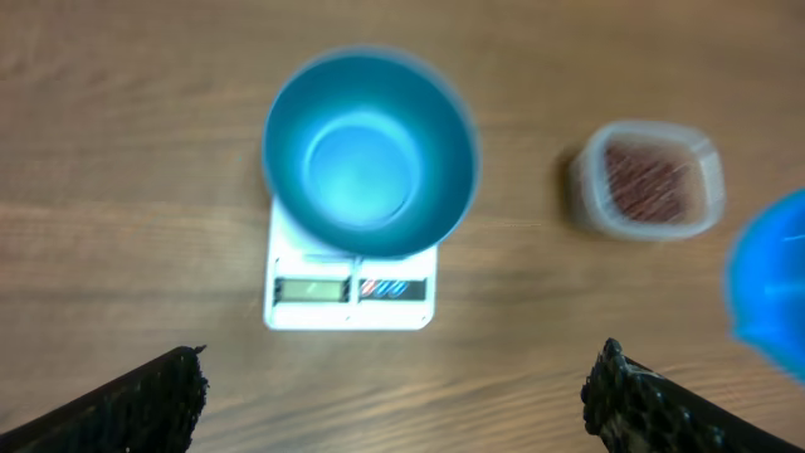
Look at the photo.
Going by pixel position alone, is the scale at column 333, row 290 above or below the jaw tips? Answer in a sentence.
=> In the image, the scale at column 333, row 290 is above the jaw tips.
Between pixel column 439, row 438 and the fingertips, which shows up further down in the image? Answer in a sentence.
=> Pixel column 439, row 438 is further down in the image.
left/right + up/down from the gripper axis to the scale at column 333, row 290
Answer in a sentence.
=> The gripper should go 63 mm left and 140 mm down.
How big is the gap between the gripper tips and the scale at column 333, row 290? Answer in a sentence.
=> It measures 281 mm.
